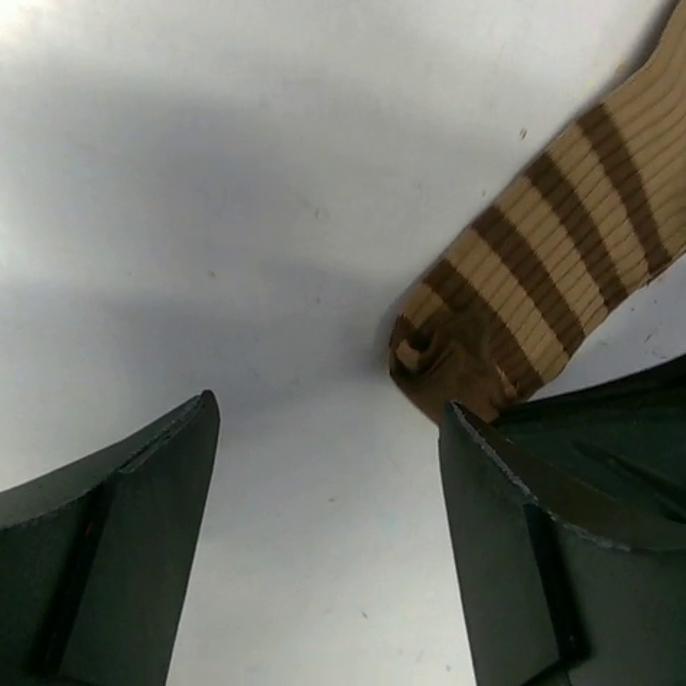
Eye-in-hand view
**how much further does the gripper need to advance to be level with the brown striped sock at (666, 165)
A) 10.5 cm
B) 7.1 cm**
A

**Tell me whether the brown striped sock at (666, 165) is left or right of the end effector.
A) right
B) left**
A

